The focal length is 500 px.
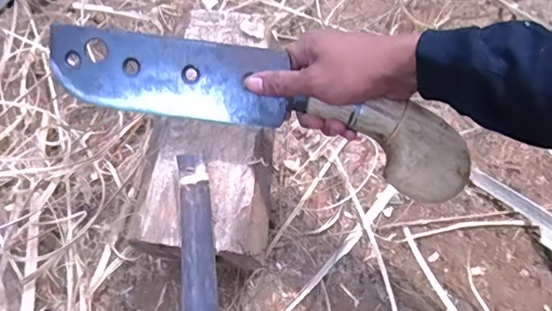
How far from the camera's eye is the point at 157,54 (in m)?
0.439

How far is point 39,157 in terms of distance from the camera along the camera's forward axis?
594 millimetres

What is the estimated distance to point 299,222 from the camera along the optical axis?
0.586 meters

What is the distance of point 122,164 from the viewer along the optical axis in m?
0.609

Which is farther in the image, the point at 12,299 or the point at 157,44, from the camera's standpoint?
the point at 12,299

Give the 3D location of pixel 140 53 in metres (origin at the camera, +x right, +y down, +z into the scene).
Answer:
(-0.120, -0.090, 0.439)

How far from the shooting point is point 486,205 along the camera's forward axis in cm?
60.5

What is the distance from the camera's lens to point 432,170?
42.7 cm

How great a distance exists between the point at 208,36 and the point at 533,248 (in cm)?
44.4

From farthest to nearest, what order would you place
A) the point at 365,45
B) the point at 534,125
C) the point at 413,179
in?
the point at 413,179, the point at 365,45, the point at 534,125

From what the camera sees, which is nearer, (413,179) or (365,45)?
(365,45)

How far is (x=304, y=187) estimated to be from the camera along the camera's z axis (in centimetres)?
61.1

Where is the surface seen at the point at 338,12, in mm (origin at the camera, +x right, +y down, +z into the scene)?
(92, -211, 734)

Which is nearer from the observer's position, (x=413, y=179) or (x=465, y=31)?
(x=465, y=31)

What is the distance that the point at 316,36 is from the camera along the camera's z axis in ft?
1.354

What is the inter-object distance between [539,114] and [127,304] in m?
0.453

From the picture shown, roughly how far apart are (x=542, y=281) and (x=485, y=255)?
2.52 inches

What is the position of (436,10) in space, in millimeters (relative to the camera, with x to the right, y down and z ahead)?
(241, -218, 746)

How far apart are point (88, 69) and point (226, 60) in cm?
12.3

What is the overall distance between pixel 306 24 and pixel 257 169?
319 mm

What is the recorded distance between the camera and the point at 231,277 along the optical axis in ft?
1.832

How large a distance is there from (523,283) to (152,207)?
0.419m

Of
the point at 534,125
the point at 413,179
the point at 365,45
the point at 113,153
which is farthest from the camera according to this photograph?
the point at 113,153
